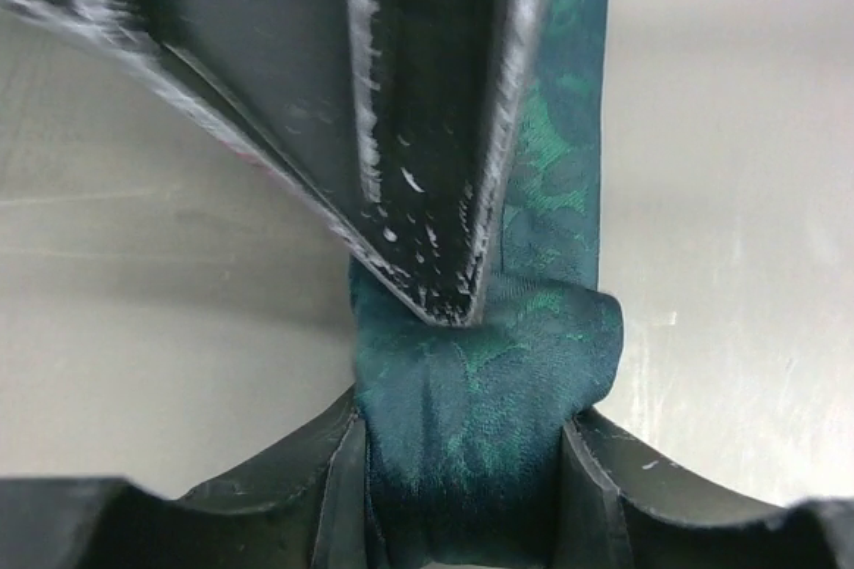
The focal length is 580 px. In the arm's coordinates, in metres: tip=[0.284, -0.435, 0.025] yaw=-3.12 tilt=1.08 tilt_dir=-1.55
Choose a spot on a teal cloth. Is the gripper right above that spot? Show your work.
Teal cloth: pixel (464, 409)
Going straight down, the gripper lands at: (464, 382)
Gap right in the picture ≈ 0.000 m
Gap up in the picture ≈ -0.008 m
Picture right, in the arm's axes = (cos(yaw), sin(yaw)) = (cos(-3.12), sin(-3.12)) = (-1.000, -0.022)
Picture up, in the arm's axes = (-sin(yaw), cos(yaw)) = (0.022, -1.000)
Move = gap right × picture right + gap up × picture up = 0.000 × (-1.000, -0.022) + (-0.008) × (0.022, -1.000) = (0.000, 0.008) m
Goal = tip + move = (0.284, -0.435) + (0.000, 0.008) = (0.284, -0.427) m
Length of the move = √(0.000² + 0.008²) = 0.008 m
Lined up (within 0.02 m)? 0.008 < 0.02, so yes
